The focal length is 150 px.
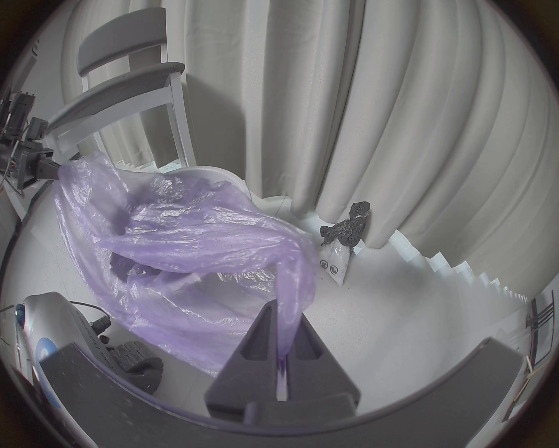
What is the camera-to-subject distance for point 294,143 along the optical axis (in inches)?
15.53

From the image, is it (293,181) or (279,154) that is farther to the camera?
(293,181)

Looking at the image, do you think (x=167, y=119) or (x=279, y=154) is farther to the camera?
(x=167, y=119)

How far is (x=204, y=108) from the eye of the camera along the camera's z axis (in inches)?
13.77

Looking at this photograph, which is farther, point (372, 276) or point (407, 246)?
point (407, 246)

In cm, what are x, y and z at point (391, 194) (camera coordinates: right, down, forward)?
(27.3, -7.4, 31.1)

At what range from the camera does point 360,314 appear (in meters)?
0.32

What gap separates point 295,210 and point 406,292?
17.42 inches

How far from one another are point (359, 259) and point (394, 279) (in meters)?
0.14

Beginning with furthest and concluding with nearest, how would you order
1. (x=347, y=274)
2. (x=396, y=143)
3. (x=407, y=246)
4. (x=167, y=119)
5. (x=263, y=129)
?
(x=167, y=119), (x=407, y=246), (x=347, y=274), (x=263, y=129), (x=396, y=143)

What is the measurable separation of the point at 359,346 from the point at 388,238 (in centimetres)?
30.3

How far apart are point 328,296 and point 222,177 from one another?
0.36 meters

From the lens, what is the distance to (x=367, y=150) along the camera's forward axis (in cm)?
28.7

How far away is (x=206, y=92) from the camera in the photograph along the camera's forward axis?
318 mm

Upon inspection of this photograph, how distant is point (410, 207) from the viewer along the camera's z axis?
29.4 centimetres

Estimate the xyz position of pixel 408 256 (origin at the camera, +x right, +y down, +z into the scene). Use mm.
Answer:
(481, 117, 446)

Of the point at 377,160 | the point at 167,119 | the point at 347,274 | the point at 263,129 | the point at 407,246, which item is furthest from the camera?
the point at 167,119

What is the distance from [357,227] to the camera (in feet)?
0.99

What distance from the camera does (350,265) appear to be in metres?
0.41

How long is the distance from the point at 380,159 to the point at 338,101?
16.2cm

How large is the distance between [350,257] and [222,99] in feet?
2.02

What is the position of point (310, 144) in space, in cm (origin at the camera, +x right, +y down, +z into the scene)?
(7.1, -18.2, 31.5)

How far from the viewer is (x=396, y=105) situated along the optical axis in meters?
0.20
